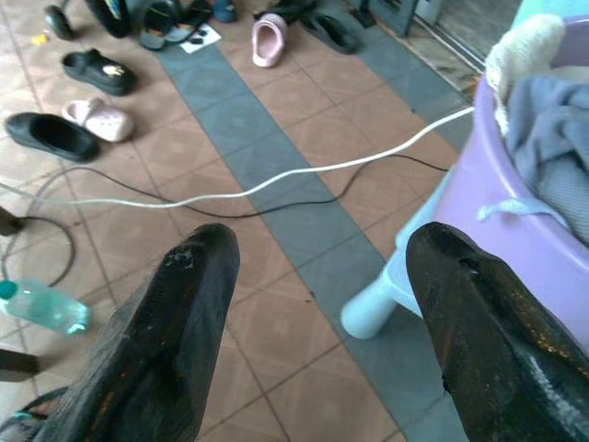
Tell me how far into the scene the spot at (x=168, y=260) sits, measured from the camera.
73 mm
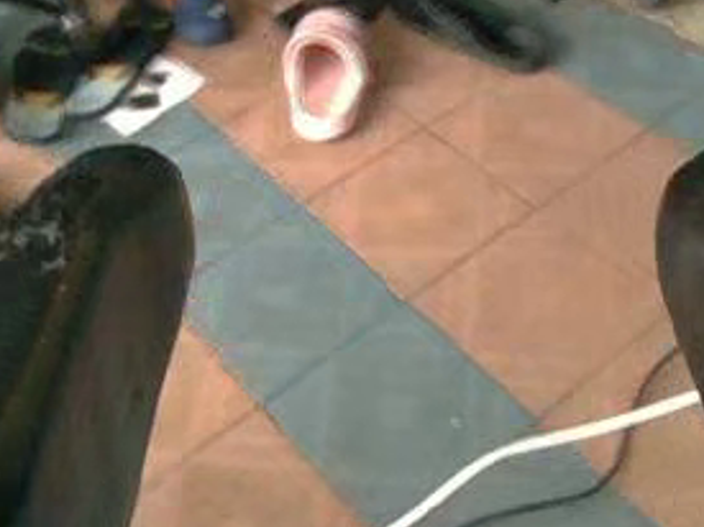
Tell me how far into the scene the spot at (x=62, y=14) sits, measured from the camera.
1280 mm
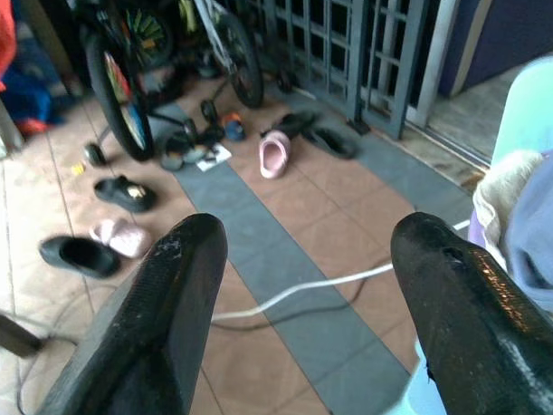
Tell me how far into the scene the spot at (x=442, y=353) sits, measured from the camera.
74 mm
